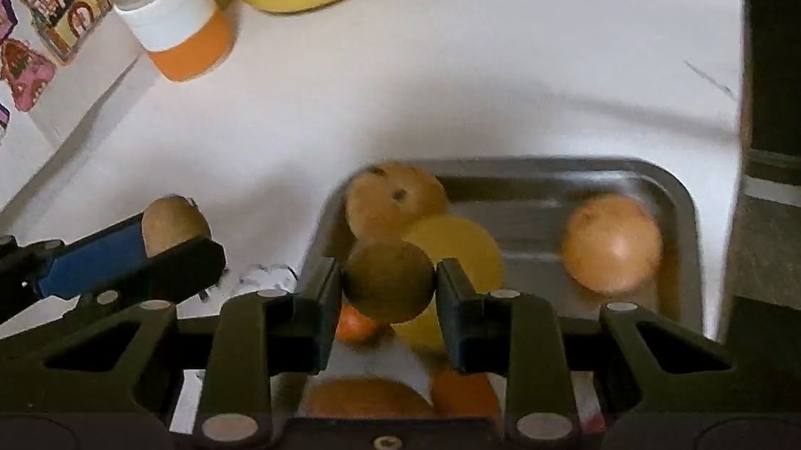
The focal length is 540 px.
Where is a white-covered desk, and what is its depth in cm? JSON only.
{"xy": [453, 50], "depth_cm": 39.8}
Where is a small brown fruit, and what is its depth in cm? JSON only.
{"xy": [390, 281], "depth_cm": 13.7}
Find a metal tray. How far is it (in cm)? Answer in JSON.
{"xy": [681, 202], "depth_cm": 24.3}
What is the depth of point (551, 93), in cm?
34.3
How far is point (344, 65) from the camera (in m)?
0.42
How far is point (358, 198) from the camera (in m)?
0.28
